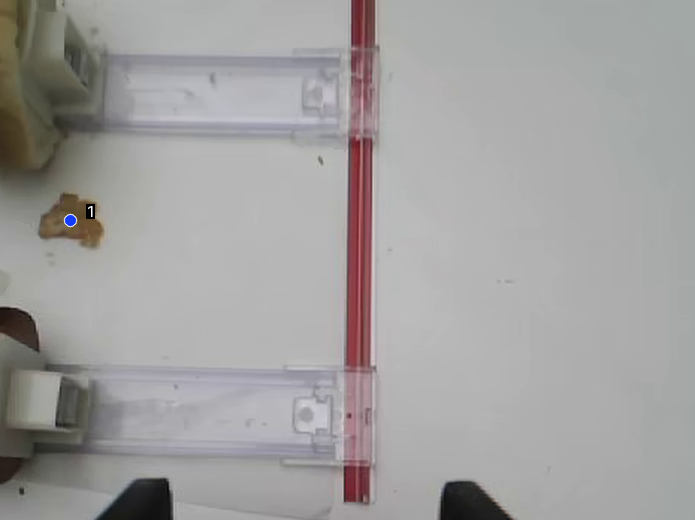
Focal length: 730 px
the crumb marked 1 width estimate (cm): 2.4
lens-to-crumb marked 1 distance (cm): 30.2
